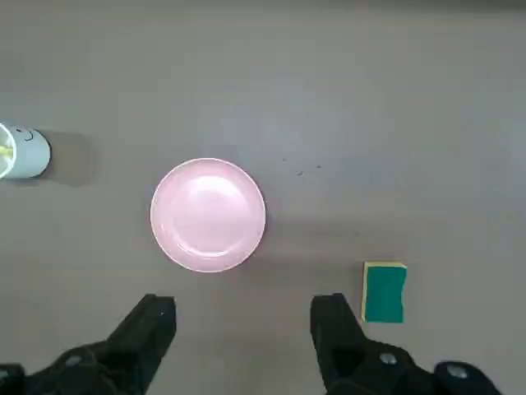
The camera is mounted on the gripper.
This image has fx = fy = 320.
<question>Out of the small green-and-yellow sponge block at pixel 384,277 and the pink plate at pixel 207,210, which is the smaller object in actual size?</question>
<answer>the small green-and-yellow sponge block</answer>
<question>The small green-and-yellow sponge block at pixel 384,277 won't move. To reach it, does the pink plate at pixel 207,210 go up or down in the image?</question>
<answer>down</answer>
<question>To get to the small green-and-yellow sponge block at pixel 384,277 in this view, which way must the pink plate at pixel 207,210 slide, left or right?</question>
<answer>right</answer>
